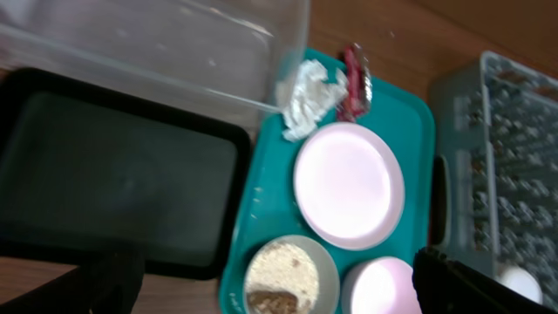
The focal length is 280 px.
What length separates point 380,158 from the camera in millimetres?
458

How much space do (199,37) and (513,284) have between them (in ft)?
1.782

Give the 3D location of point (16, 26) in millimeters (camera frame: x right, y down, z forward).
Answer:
(-285, -142, 303)

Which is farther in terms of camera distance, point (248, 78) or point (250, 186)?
point (248, 78)

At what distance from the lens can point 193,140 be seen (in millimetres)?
371

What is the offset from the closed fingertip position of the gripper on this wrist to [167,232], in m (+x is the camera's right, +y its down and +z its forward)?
(-0.134, 0.056, 0.244)

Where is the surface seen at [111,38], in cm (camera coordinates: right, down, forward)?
(-21.8, -15.4, 36.2)

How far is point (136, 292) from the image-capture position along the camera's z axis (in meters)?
0.092

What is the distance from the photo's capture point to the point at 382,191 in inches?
17.77

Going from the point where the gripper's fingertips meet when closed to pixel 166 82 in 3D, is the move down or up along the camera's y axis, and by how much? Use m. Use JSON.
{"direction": "up", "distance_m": 0.109}

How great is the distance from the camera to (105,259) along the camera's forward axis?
0.077 meters

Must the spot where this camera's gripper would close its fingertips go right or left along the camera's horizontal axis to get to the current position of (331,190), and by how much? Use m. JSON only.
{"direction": "right", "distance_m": 0.078}

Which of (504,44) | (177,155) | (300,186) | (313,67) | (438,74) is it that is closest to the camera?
(177,155)

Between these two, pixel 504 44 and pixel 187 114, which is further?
pixel 504 44

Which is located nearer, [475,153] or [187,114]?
[187,114]

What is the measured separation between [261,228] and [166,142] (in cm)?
16.6

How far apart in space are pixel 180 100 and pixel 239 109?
6.8cm

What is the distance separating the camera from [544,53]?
0.643 meters

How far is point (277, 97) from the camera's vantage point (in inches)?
14.08

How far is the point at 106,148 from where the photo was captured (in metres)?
0.335

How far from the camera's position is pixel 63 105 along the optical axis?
328 millimetres

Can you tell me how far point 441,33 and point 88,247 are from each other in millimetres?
718

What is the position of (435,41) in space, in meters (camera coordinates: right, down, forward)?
(0.322, -0.241, 0.581)

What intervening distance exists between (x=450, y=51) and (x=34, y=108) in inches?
28.09

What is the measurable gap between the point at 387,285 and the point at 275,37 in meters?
0.405

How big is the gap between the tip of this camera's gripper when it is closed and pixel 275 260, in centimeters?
28.4

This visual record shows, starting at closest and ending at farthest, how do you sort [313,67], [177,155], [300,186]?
1. [177,155]
2. [300,186]
3. [313,67]
